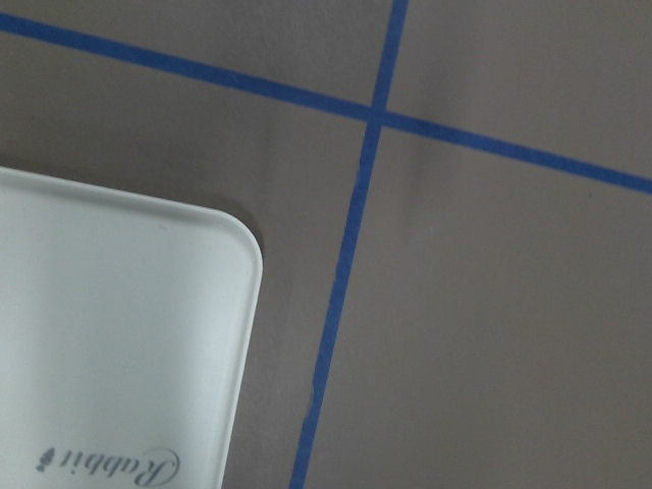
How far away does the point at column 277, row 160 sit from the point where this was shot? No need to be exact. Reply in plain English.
Depth: 30 centimetres.
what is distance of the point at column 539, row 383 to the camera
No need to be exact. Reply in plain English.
I'd estimate 34 centimetres.
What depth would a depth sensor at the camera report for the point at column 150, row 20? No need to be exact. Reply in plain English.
Roughly 28 centimetres.
